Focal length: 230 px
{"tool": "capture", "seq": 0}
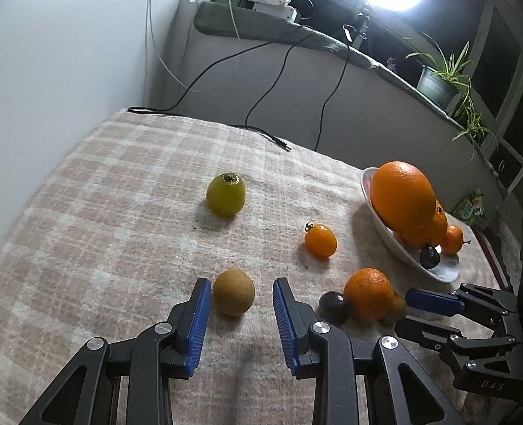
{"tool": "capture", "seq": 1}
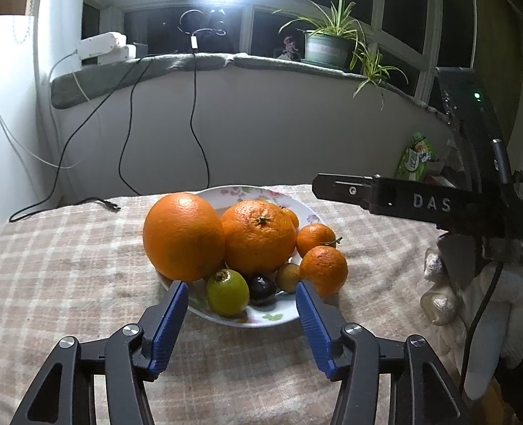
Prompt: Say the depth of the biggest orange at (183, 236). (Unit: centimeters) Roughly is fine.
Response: 15 cm, roughly.

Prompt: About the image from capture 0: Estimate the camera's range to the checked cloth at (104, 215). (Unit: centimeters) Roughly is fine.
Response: The camera is 14 cm from the checked cloth at (104, 215).

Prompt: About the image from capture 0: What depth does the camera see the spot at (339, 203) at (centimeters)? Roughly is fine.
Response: That's 26 cm.

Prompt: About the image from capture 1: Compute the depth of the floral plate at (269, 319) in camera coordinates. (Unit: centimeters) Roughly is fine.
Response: Approximately 16 cm.

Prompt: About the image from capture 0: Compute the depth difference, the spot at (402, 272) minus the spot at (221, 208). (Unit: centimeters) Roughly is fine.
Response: 3 cm farther.

